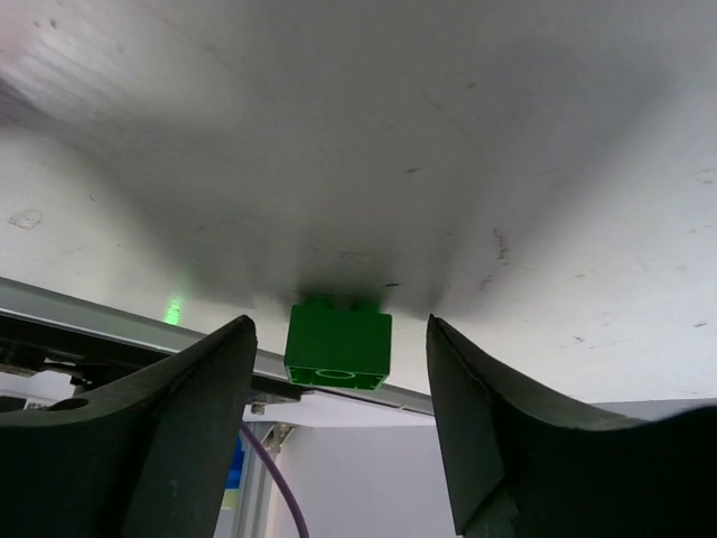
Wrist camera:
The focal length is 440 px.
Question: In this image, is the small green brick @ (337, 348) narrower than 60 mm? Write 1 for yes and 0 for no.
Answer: 1

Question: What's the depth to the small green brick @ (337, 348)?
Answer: 134 mm

